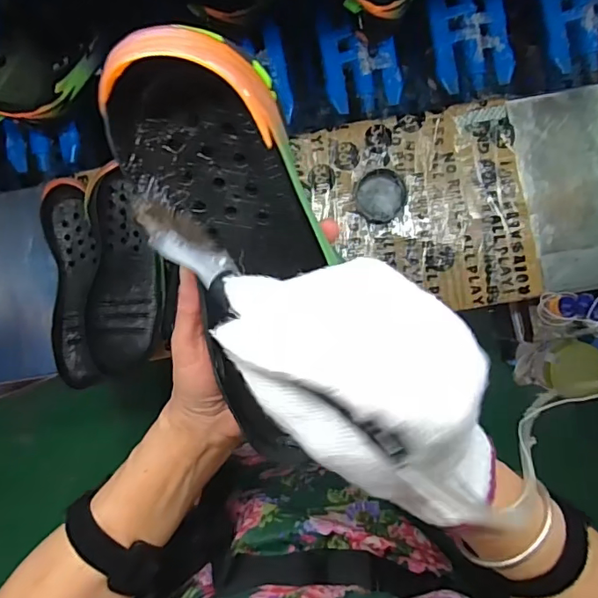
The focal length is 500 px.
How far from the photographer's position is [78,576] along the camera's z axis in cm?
31.5

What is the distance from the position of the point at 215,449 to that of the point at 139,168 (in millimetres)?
190

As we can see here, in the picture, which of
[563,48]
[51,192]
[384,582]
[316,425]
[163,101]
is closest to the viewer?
[316,425]

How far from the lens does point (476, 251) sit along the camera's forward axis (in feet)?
1.983

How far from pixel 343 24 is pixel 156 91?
0.503m

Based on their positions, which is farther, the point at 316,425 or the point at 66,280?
the point at 66,280

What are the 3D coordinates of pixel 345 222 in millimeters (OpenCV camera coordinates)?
(56, -93, 607)

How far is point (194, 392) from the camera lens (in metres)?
0.314

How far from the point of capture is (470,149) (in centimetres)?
60.2

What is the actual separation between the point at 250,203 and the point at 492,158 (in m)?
0.443

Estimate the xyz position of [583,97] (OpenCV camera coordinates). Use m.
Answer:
(0.336, -0.238, 0.594)

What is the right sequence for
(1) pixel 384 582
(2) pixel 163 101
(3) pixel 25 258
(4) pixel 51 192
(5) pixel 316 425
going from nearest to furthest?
1. (5) pixel 316 425
2. (2) pixel 163 101
3. (1) pixel 384 582
4. (4) pixel 51 192
5. (3) pixel 25 258

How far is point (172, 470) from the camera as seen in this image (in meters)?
0.327

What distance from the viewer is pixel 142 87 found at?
22.9cm

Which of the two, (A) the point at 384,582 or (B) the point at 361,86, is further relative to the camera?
(B) the point at 361,86

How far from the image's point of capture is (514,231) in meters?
0.604

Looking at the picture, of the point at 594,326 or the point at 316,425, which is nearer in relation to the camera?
the point at 316,425

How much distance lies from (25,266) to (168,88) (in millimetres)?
809

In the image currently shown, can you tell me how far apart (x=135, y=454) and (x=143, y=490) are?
24mm

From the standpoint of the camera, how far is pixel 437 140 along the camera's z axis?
603 millimetres

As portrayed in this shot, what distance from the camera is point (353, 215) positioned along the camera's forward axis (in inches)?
23.84

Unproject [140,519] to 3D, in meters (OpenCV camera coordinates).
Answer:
(-0.103, 0.142, 0.325)

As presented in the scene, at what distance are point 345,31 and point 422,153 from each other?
0.190m
